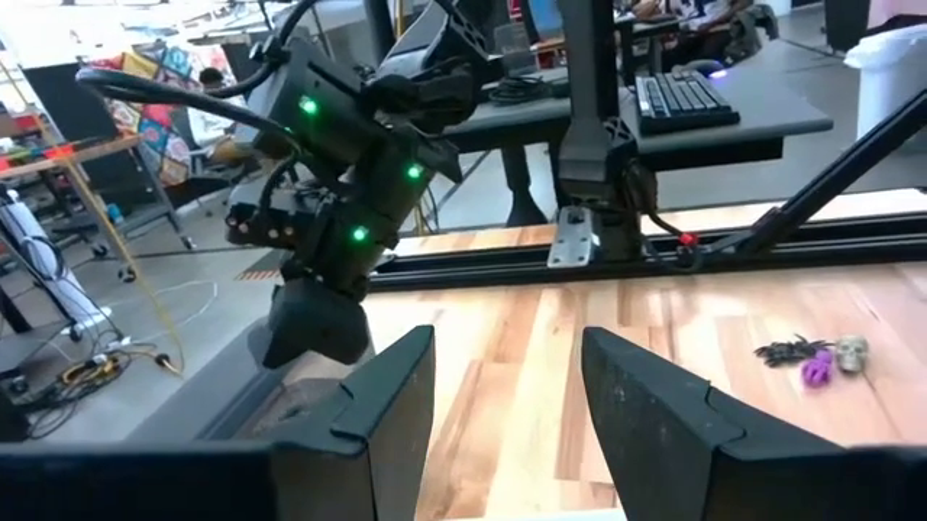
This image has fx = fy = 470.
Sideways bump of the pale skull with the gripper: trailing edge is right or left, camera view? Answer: left
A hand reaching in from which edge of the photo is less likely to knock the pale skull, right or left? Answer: left
